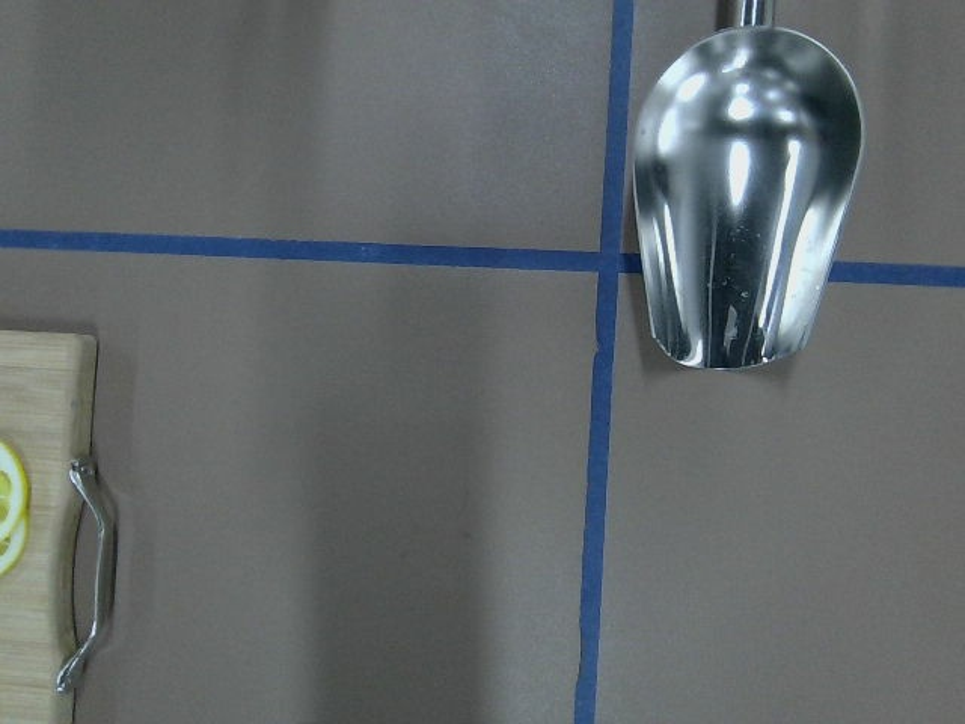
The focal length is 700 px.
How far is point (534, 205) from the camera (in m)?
0.35
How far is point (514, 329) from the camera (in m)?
0.35
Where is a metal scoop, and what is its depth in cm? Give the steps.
Pixel: (750, 195)
Opposite edges: (634, 184), (854, 184)
Apparent span = 854 - 634 = 220 px
True span ≈ 9.6 cm
Depth = focal length * true span / apparent span = 700 * 9.6 / 220 = 30.5 cm
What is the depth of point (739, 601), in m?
0.34
